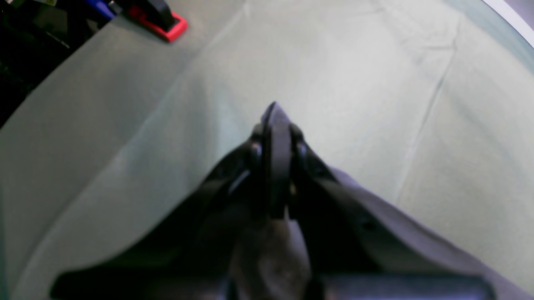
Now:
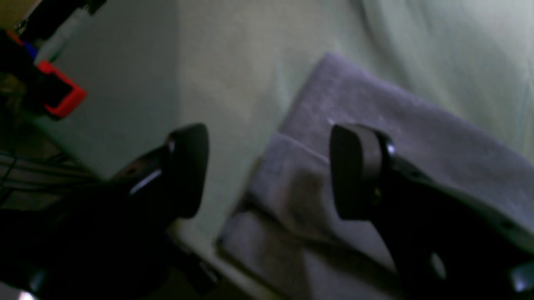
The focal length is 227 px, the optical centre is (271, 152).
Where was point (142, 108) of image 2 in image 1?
out of view
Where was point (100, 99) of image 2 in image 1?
out of view
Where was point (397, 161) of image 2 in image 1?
on the gripper
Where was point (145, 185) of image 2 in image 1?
on the gripper
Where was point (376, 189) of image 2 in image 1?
on the gripper
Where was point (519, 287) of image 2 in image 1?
on the gripper
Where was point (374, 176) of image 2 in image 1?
on the gripper
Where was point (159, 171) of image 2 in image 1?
on the gripper
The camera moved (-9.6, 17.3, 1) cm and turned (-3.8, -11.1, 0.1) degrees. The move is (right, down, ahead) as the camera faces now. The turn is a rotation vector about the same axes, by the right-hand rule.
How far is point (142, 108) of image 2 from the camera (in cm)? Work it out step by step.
Match in image 1: out of view, so can't triangulate
Estimated depth ≈ 17.7 cm
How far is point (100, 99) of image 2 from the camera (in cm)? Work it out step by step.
Match in image 1: out of view, so can't triangulate
Estimated depth ≈ 18.1 cm
